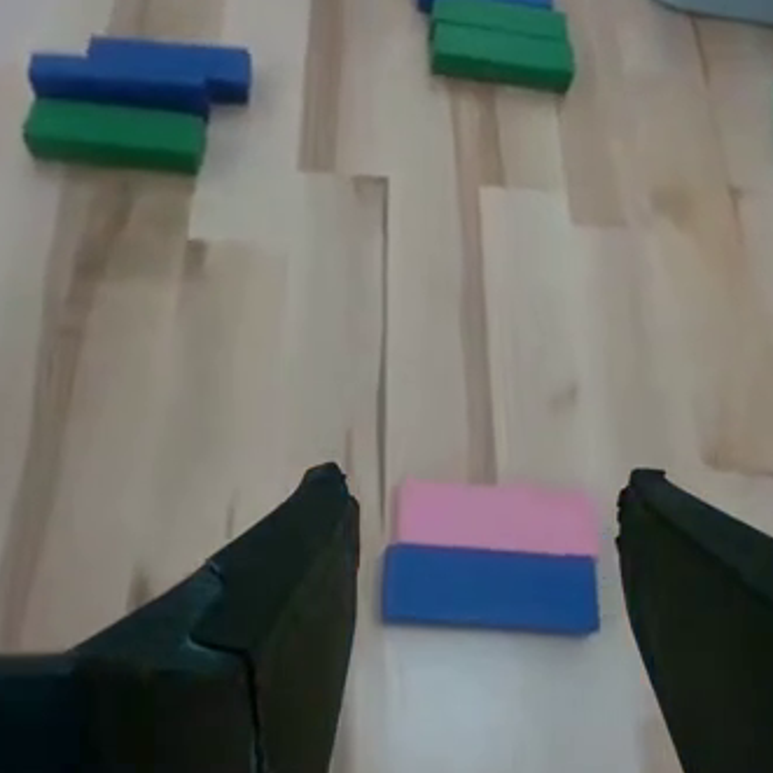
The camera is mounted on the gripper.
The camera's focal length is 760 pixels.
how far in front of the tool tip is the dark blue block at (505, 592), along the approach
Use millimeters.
122 millimeters
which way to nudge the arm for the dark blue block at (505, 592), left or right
right
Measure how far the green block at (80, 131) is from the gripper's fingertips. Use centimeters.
29.9 centimeters
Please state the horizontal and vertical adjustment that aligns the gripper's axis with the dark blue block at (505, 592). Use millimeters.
right: 18 millimeters, then down: 106 millimeters
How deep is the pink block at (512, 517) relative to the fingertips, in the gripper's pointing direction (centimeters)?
14.3 centimeters
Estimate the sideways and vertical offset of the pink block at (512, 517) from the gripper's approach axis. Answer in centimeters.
right: 2.2 centimeters, then down: 8.8 centimeters
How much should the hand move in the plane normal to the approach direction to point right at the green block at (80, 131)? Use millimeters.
left: 161 millimeters, then up: 40 millimeters
